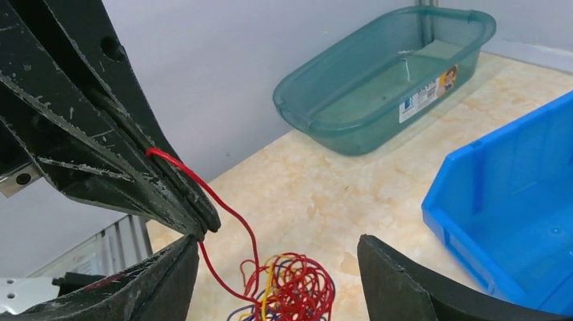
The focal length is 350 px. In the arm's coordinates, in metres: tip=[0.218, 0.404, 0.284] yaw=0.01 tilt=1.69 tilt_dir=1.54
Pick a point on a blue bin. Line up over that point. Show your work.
Blue bin: at (525, 205)
Going straight down, the gripper lands: below the image
Offset right in the image ≈ 0.219 m
Offset up in the image ≈ 0.195 m
Image right, in the arm's axes = (cos(yaw), sin(yaw)) = (cos(0.01), sin(0.01)) = (1.000, 0.010)
Image up, in the arm's axes = (-sin(yaw), cos(yaw)) = (-0.010, 1.000)
Move = offset right × image right + offset up × image up = 0.219 × (1.000, 0.010) + 0.195 × (-0.010, 1.000) = (0.217, 0.197) m
Goal = tip + move = (0.218, 0.404) + (0.217, 0.197) = (0.435, 0.601) m
Length of the move = √(0.217² + 0.197²) = 0.293 m
Lined up before moving (within 0.02 m)? 0.293 ≥ 0.02, so no
